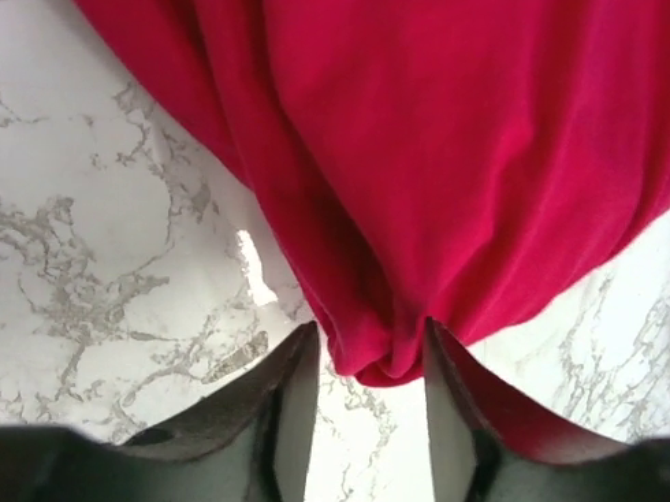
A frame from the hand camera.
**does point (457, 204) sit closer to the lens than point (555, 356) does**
Yes

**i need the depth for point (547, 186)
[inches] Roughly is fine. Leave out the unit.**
6

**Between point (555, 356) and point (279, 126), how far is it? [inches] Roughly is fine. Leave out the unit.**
9

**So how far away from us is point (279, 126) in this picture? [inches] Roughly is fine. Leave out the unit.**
6

